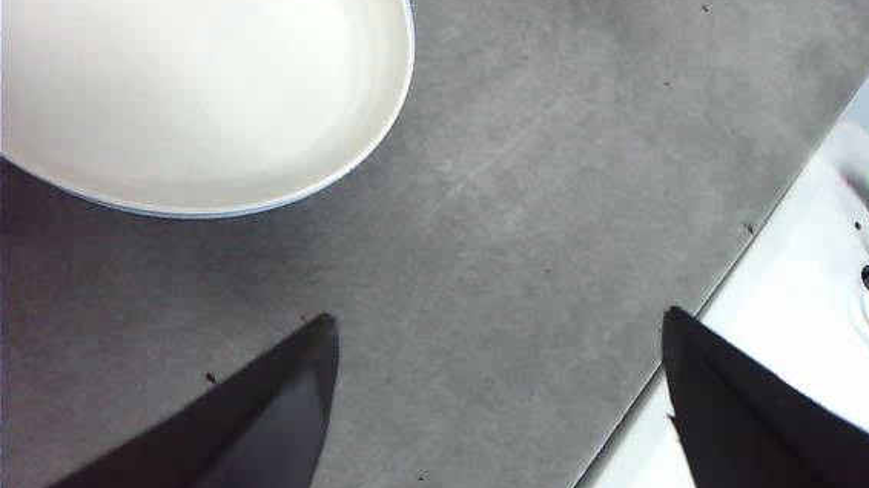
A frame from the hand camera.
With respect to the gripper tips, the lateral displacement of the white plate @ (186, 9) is 14 centimeters to the left.
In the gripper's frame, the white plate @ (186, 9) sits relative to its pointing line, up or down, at 3 centimeters up.
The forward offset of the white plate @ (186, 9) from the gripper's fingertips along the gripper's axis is 21 centimeters.
